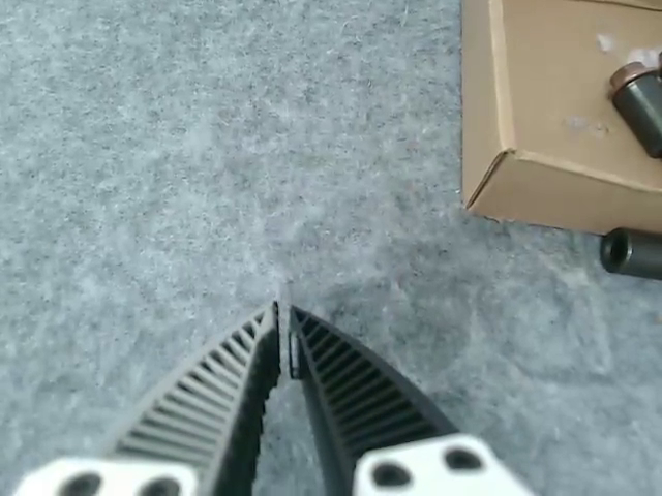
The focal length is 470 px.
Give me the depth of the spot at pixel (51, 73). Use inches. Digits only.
7.8
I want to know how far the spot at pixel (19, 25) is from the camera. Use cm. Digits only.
20.8
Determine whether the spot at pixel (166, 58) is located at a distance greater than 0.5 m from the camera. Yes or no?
No
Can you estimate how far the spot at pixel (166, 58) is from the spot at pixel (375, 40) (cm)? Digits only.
9.1
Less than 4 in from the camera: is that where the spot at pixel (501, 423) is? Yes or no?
No
